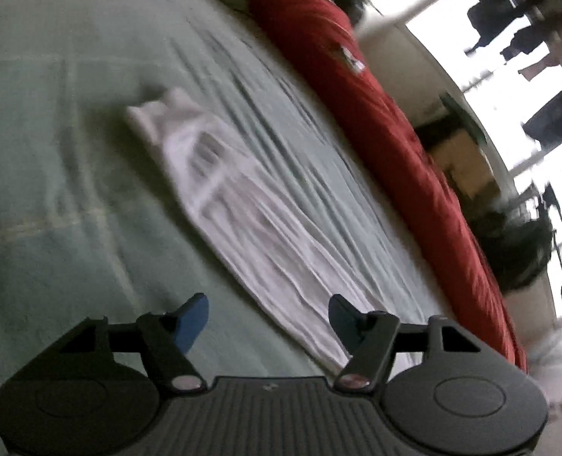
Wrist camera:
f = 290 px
The narrow folded white garment at (251, 219) lies at roughly 218 millimeters from the camera.
For point (67, 75) versus point (328, 397), closer to the camera is point (328, 397).
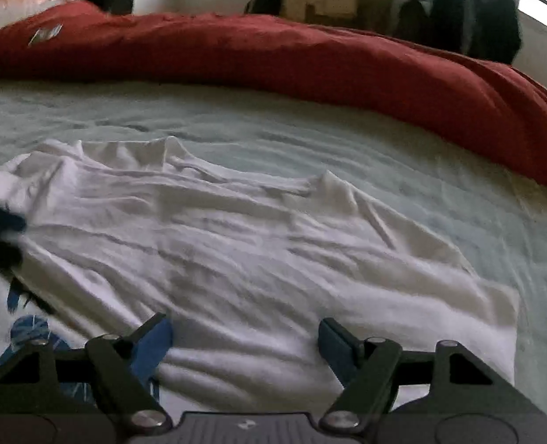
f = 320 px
The bed sheet at (479, 192) lies at roughly 326 millimeters from the camera.
For the white shirt at (214, 245) versus the duvet at (302, 64), closer to the camera is the white shirt.
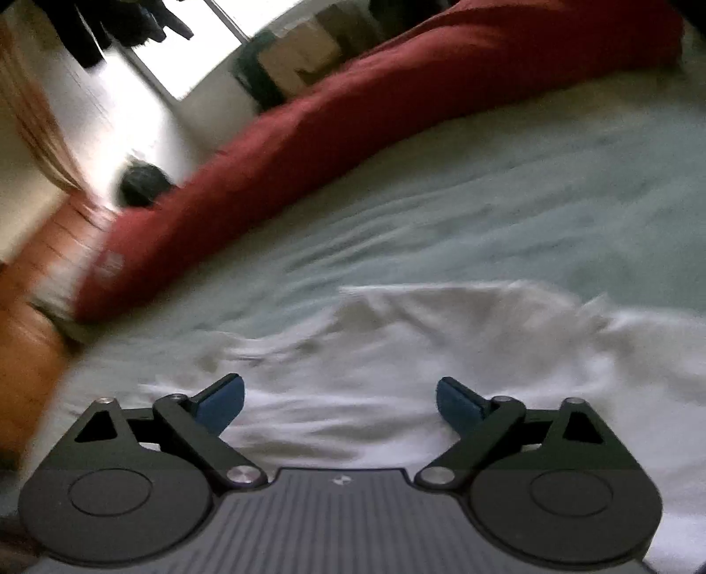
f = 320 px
The duvet at (353, 124) lies at roughly 365 millimeters from the camera.
For point (335, 68) versus the wrinkled white fabric at (441, 349), closer to the camera is the wrinkled white fabric at (441, 349).
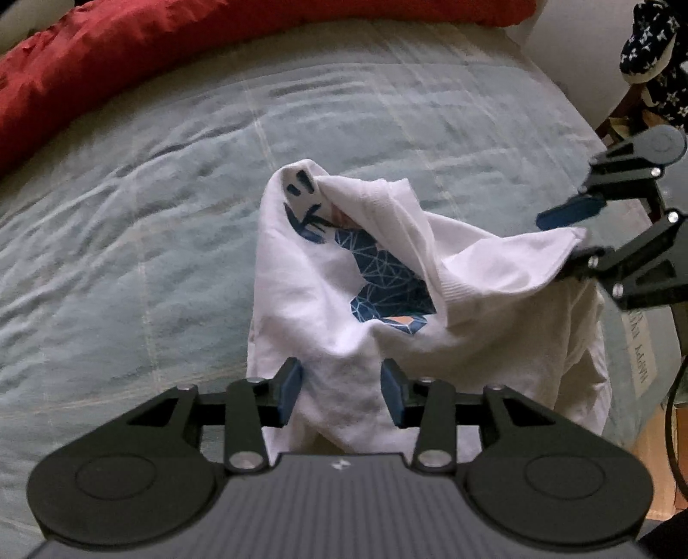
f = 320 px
Point (541, 80) lies at roughly 442 millimeters from the camera.
For the bed at (129, 258) versus point (560, 262), closer to the camera is point (560, 262).
